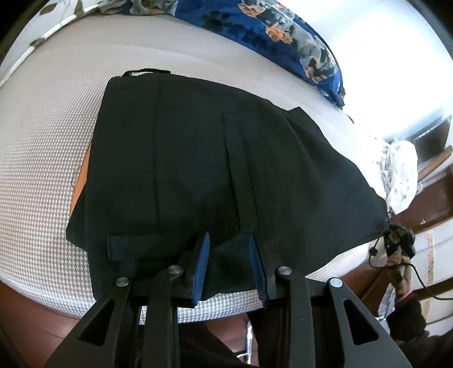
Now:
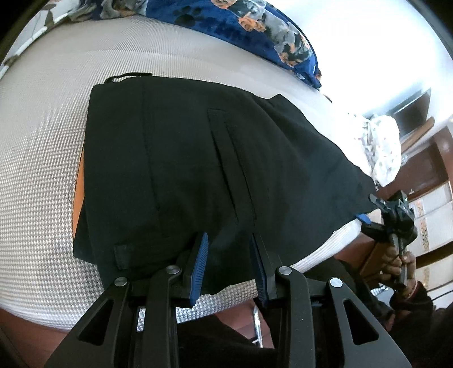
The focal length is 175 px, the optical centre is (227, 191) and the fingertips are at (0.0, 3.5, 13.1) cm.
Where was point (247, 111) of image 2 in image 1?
[264, 119]
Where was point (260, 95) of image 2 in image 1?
[279, 105]
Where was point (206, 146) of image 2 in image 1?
[216, 149]
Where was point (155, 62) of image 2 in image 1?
[176, 62]
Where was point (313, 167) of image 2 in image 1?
[326, 182]
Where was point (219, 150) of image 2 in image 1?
[229, 154]
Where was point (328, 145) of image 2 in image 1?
[344, 162]
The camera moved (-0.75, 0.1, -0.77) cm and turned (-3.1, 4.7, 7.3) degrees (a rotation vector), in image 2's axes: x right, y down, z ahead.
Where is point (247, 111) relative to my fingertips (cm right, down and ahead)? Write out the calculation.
Match in image 1: (264, 119)
Lens distortion: small
With the camera's turn undone = (264, 119) rotated by (3.1, -4.7, -7.3) degrees = (240, 105)
Shift in x = 240 - 247 = -7 px, too small to triangulate
Estimated depth ≈ 18.0 cm
Right of the camera ≈ 2.2 cm
Down from the camera ≈ -9.0 cm
From the fingertips = (right, down, depth) - fingertips = (2.2, -9.0, 18.0) - (0.0, 3.5, 13.1) = (2.2, -12.5, 4.9) cm
Would the fingertips close on that exact spot? no
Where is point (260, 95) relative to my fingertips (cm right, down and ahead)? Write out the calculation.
Match in image 1: (279, 105)
Lens distortion: too large to triangulate
Estimated depth ≈ 26.8 cm
Right of the camera ≈ 5.8 cm
Down from the camera ≈ -16.9 cm
From the fingertips = (right, down, depth) - fingertips = (5.8, -16.9, 26.8) - (0.0, 3.5, 13.1) = (5.8, -20.4, 13.7) cm
Would the fingertips close on that exact spot? no
